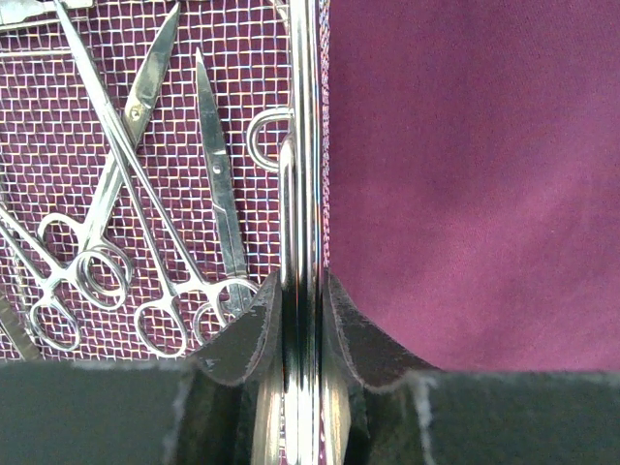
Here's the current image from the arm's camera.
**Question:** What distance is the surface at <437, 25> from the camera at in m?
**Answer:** 0.153 m

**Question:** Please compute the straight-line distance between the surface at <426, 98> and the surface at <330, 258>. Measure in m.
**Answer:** 0.077 m

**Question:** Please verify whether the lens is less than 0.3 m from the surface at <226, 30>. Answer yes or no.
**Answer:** Yes

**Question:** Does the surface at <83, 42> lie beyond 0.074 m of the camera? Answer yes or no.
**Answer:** Yes

